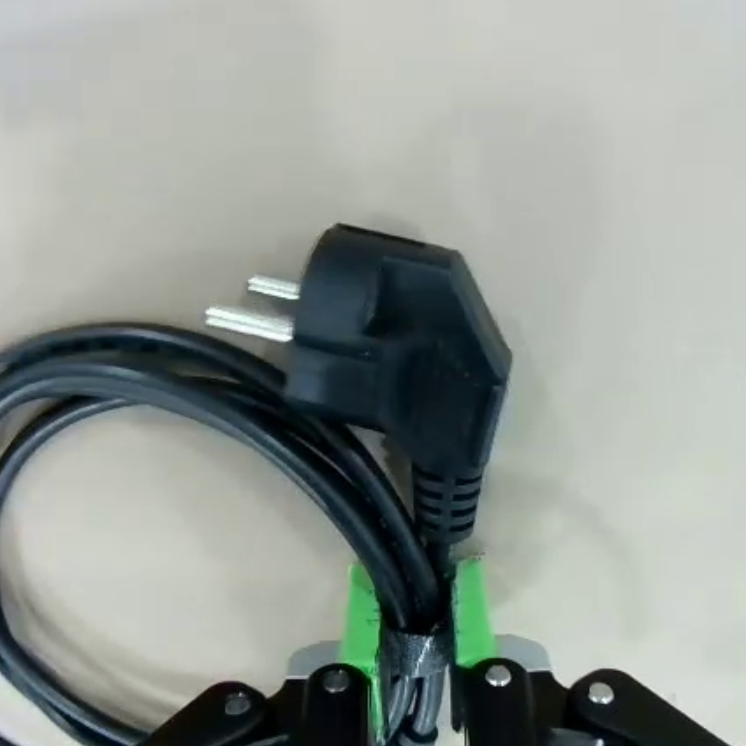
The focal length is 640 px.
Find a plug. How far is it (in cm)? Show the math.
Position in the image: (400, 356)
Endpoints: (341, 419), (476, 284)
Size in pixels = √((476 - 341)² + (419 - 284)²) = 191 px
True size ≈ 3.4 cm
Depth = focal length × true size / size in pixels = 640 × 3.4 / 191 = 11.4 cm
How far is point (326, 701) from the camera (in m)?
0.096
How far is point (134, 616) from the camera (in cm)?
15.8
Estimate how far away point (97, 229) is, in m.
0.123
